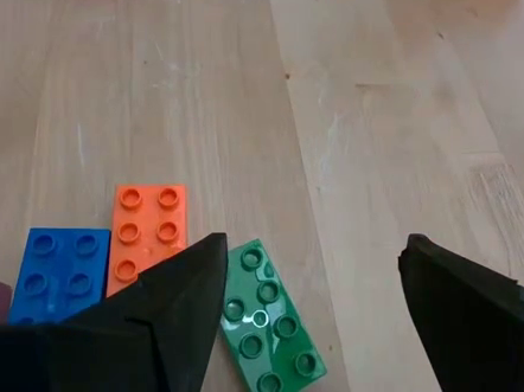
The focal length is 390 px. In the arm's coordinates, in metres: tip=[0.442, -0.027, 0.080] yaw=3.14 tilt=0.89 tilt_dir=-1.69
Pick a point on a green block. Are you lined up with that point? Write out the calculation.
Green block: pixel (264, 314)
Spot straight below the gripper: (282, 300)
Offset right in the picture ≈ -0.007 m
Offset up in the picture ≈ -0.007 m
Picture right, in the arm's axes = (cos(yaw), sin(yaw)) = (cos(3.14), sin(3.14)) = (-1.000, 0.002)
Picture up, in the arm's axes = (-sin(yaw), cos(yaw)) = (-0.002, -1.000)
Move = offset right × picture right + offset up × picture up = -0.007 × (-1.000, 0.002) + (-0.007) × (-0.002, -1.000) = (0.007, 0.007) m
New position = tip + move = (0.442, -0.027) + (0.007, 0.007) = (0.449, -0.020) m
Length of the move = √(0.007² + 0.007²) = 0.010 m
Lined up (within 0.02 m)? 0.010 < 0.02, so yes
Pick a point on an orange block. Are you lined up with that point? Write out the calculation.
Orange block: pixel (147, 237)
Spot straight below the gripper: (282, 300)
Offset right in the picture ≈ -0.059 m
Offset up in the picture ≈ 0.023 m
Picture right, in the arm's axes = (cos(yaw), sin(yaw)) = (cos(3.14), sin(3.14)) = (-1.000, 0.002)
Picture up, in the arm's axes = (-sin(yaw), cos(yaw)) = (-0.002, -1.000)
Move = offset right × picture right + offset up × picture up = -0.059 × (-1.000, 0.002) + 0.023 × (-0.002, -1.000) = (0.059, -0.023) m
New position = tip + move = (0.442, -0.027) + (0.059, -0.023) = (0.501, -0.050) m
Length of the move = √(0.059² + (-0.023)²) = 0.063 m
Lined up (within 0.02 m)? 0.063 ≥ 0.02, so no
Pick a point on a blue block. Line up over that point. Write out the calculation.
Blue block: pixel (61, 276)
Spot straight below the gripper: (282, 300)
Offset right in the picture ≈ -0.090 m
Offset up in the picture ≈ 0.005 m
Picture right, in the arm's axes = (cos(yaw), sin(yaw)) = (cos(3.14), sin(3.14)) = (-1.000, 0.002)
Picture up, in the arm's axes = (-sin(yaw), cos(yaw)) = (-0.002, -1.000)
Move = offset right × picture right + offset up × picture up = -0.090 × (-1.000, 0.002) + 0.005 × (-0.002, -1.000) = (0.090, -0.005) m
New position = tip + move = (0.442, -0.027) + (0.090, -0.005) = (0.532, -0.032) m
Length of the move = √(0.090² + (-0.005)²) = 0.090 m
Lined up before the move (within 0.02 m)? 0.090 ≥ 0.02, so no
